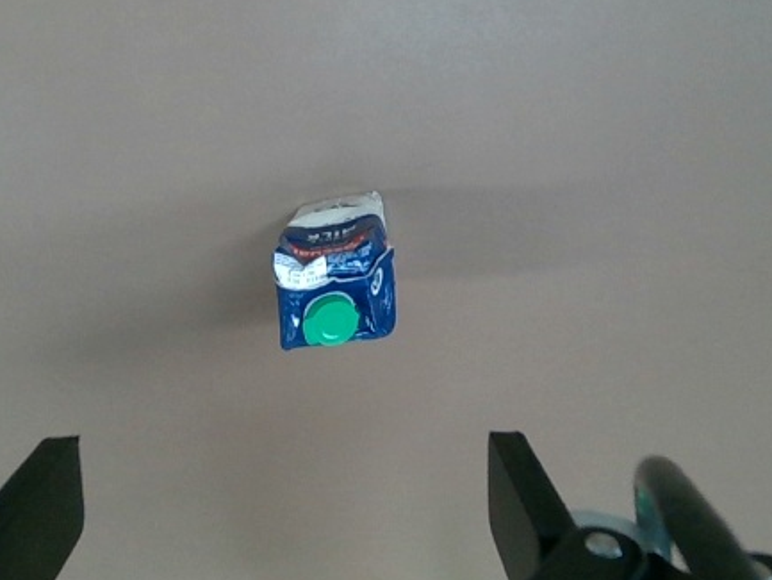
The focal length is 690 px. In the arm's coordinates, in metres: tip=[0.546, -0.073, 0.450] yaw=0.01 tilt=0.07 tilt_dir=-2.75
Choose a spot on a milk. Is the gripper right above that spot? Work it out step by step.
Milk: at (330, 293)
Spot straight below the gripper: (346, 189)
Gap right in the image ~ -0.003 m
Gap up in the image ~ -0.037 m
Image right, in the arm's axes = (cos(yaw), sin(yaw)) = (cos(0.01), sin(0.01)) = (1.000, 0.010)
Image up, in the arm's axes = (-sin(yaw), cos(yaw)) = (-0.010, 1.000)
Move = gap right * image right + gap up * image up = -0.003 * (1.000, 0.010) + (-0.037) * (-0.010, 1.000) = (-0.003, -0.037) m
New position = tip + move = (0.546, -0.073) + (-0.003, -0.037) = (0.543, -0.110) m
Distance to move = sqrt((-0.003)**2 + (-0.037)**2) = 0.037 m
Lined up (within 0.02 m)? 0.037 >= 0.02, so no
